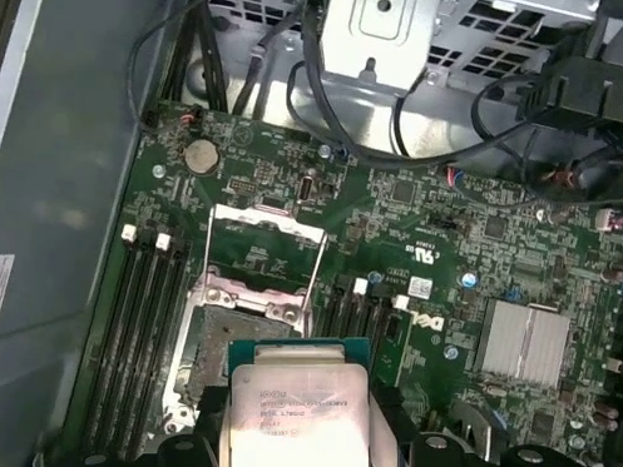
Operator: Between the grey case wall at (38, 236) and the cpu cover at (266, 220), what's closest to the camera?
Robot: grey case wall
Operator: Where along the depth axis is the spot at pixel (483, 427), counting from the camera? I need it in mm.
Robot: 240
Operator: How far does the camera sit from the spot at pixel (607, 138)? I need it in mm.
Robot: 248
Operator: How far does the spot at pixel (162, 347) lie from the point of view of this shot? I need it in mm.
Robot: 290
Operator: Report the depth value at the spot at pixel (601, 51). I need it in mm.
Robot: 237
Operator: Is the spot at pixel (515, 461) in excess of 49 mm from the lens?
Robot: Yes.
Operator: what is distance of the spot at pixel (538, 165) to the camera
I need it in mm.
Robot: 316
